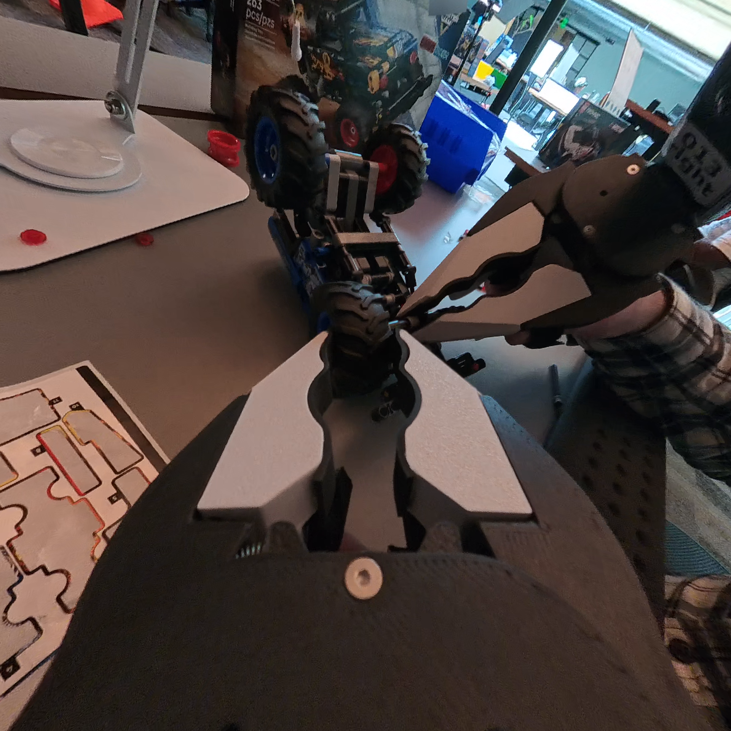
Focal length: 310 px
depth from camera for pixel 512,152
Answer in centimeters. approx. 140.6 centimeters
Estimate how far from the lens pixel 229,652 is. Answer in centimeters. approx. 4.2 centimeters
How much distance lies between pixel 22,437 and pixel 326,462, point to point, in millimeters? approx. 149 millimeters
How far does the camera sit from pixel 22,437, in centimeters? approx. 13.1 centimeters
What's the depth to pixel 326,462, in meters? approx. 0.073 meters
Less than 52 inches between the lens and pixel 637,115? no
